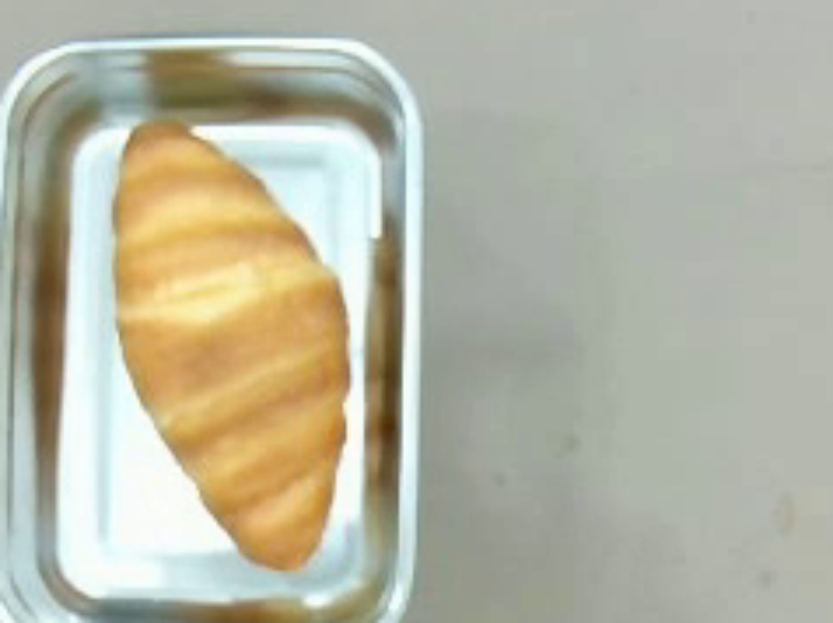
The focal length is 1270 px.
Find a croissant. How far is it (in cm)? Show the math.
Location: (229, 306)
Edges: (232, 162), (232, 540)
Apparent size = 540 − 162 = 378 px
Physical size ≈ 11.7 cm
Distance from the camera = focal length × physical size ÷ apparent size = 1270 × 11.7 ÷ 378 = 39.3 cm
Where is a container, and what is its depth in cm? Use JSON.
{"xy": [106, 561], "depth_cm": 41.6}
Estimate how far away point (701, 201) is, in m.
0.416
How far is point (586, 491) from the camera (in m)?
0.416
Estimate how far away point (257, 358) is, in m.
0.369
